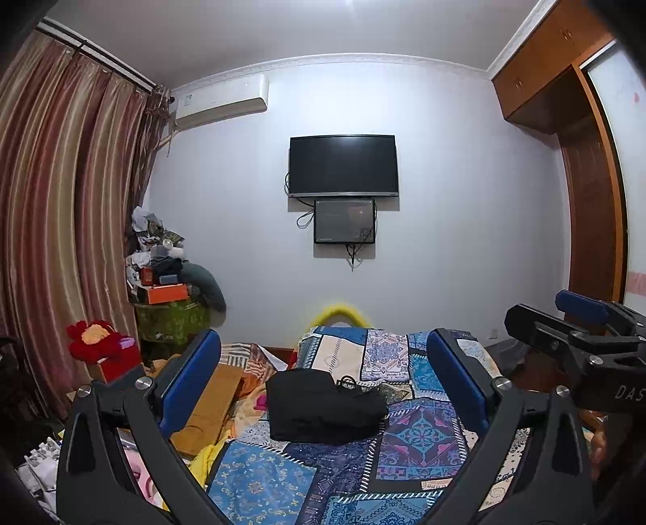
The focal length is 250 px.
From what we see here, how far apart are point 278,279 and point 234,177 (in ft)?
2.685

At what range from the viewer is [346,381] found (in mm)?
683

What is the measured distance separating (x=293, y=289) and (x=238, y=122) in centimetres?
135.6

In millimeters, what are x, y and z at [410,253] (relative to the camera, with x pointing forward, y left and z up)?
(1584, -567, 54)

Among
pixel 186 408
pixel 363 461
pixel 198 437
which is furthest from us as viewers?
pixel 198 437

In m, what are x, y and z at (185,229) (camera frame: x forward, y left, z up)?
(1.707, 1.088, 0.246)

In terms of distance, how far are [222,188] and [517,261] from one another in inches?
91.45

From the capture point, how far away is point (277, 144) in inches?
63.47

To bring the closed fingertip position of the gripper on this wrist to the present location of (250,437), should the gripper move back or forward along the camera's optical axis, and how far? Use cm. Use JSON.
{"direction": "forward", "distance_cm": 29.4}

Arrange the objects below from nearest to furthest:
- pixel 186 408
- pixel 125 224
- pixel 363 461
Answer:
1. pixel 186 408
2. pixel 363 461
3. pixel 125 224

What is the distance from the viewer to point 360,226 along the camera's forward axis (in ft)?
5.041

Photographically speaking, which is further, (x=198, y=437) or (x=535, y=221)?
(x=535, y=221)

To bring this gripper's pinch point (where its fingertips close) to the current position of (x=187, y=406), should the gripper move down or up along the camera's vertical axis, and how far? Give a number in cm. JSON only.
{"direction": "down", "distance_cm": 2.3}

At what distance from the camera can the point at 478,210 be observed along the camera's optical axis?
1.512 metres

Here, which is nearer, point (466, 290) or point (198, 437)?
point (198, 437)

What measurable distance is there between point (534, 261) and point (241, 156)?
244.8cm

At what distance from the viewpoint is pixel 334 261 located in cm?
163.5

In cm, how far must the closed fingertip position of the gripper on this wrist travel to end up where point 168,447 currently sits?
9.9

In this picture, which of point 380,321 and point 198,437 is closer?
point 198,437

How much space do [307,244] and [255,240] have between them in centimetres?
36.9

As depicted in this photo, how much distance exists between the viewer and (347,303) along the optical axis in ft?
5.405

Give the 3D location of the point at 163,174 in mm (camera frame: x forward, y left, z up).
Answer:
(1703, 1385, 741)

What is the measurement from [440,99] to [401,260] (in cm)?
131.1

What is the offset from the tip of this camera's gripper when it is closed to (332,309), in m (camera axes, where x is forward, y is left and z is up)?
(1.515, -0.049, -0.293)

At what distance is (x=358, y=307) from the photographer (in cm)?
164.3

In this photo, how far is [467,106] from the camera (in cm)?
144.7

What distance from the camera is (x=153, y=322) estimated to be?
128.1 cm
